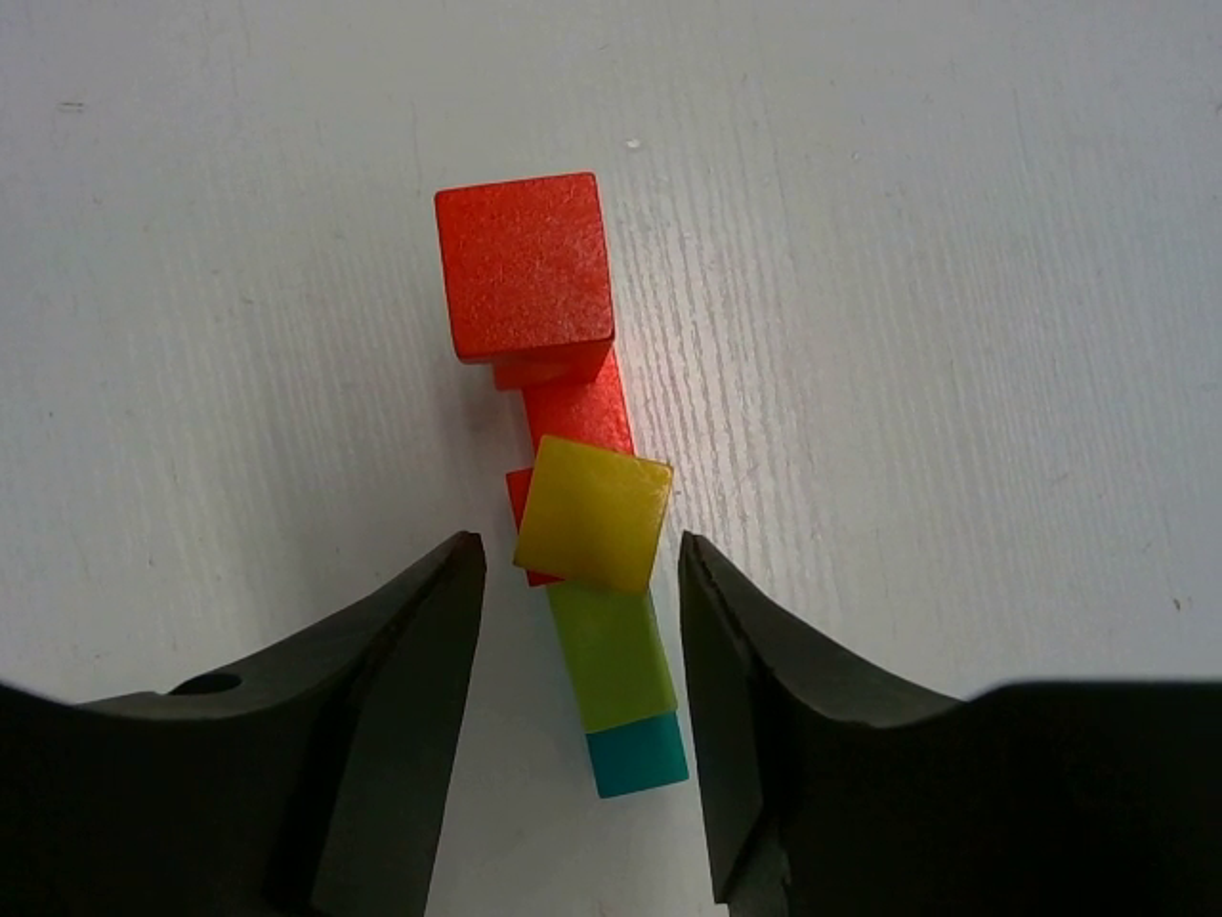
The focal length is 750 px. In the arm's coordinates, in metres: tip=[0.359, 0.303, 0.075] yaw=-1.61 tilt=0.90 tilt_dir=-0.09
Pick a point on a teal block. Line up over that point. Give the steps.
Teal block: at (638, 755)
Going straight down, the gripper lands at: (579, 553)
Gap right in the picture ≈ 0.017 m
Gap up in the picture ≈ -0.059 m
Picture right, in the arm's axes = (cos(yaw), sin(yaw)) = (cos(-1.61), sin(-1.61)) = (-0.039, -0.999)
Picture up, in the arm's axes = (-sin(yaw), cos(yaw)) = (0.999, -0.039)
Move = gap right × picture right + gap up × picture up = 0.017 × (-0.039, -0.999) + (-0.059) × (0.999, -0.039) = (-0.060, -0.015) m
Target = tip + move = (0.359, 0.303) + (-0.060, -0.015) = (0.299, 0.288) m
Distance to move = √((-0.060)² + (-0.015)²) = 0.062 m
Lined up to begin with (within 0.02 m)? 0.062 ≥ 0.02, so no
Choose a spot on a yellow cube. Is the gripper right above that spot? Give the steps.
Yellow cube: at (596, 505)
Going straight down, the gripper lands at: (579, 553)
Gap right in the picture ≈ 0.003 m
Gap up in the picture ≈ 0.010 m
Picture right, in the arm's axes = (cos(yaw), sin(yaw)) = (cos(-1.61), sin(-1.61)) = (-0.039, -0.999)
Picture up, in the arm's axes = (-sin(yaw), cos(yaw)) = (0.999, -0.039)
Move = gap right × picture right + gap up × picture up = 0.003 × (-0.039, -0.999) + 0.010 × (0.999, -0.039) = (0.010, -0.003) m
Target = tip + move = (0.359, 0.303) + (0.010, -0.003) = (0.369, 0.300) m
Distance to move = √(0.010² + (-0.003)²) = 0.010 m
Lined up (within 0.02 m)? 0.010 < 0.02, so yes
